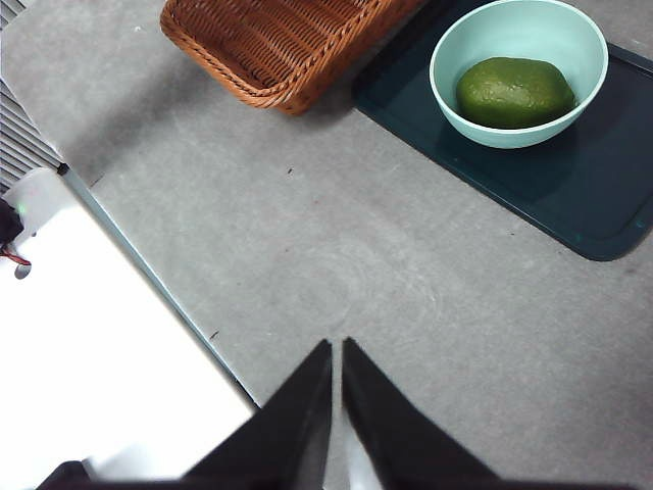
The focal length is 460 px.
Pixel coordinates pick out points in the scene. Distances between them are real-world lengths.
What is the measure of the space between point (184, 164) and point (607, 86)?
37.7cm

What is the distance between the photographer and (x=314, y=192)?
0.402 metres

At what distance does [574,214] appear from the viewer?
0.336m

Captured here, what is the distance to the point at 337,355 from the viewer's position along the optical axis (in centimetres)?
34.6

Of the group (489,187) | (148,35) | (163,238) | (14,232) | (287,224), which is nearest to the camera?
(489,187)

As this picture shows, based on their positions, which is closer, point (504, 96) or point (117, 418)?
point (504, 96)

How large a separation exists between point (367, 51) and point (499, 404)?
0.330m

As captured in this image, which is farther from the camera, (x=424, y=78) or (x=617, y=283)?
(x=424, y=78)

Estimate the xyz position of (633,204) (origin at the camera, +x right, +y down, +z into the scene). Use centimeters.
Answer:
(21.2, -2.8, 32.9)

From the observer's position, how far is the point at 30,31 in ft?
1.964

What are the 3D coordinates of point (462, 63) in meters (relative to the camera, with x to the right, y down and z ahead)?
(0.103, -0.144, 0.370)

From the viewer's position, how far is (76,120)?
51.2 centimetres

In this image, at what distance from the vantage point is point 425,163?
0.386 metres

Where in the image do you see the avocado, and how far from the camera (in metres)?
[515,91], 0.326 metres

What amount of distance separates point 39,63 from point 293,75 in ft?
1.290

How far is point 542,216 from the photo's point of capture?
0.340 meters

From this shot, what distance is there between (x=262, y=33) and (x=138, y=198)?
0.692 ft

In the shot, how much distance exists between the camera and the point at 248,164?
0.432 metres
